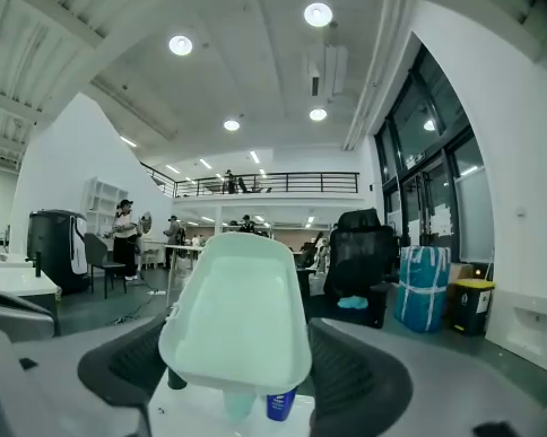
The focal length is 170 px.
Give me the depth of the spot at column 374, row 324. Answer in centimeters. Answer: 83.5 centimeters
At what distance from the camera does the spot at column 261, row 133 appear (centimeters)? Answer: 610.8 centimeters
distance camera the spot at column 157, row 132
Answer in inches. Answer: 206.2 inches
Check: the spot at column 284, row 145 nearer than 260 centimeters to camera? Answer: no
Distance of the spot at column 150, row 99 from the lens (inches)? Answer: 159.6 inches
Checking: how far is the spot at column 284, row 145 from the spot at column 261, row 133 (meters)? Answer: 0.936 meters
